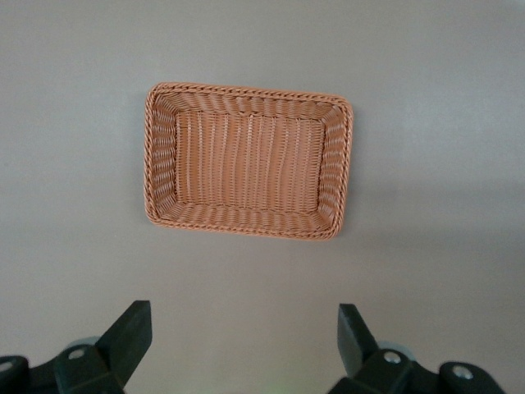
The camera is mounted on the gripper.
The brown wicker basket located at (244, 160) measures 0.245 meters across.
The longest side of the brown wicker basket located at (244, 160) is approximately 0.344 meters.
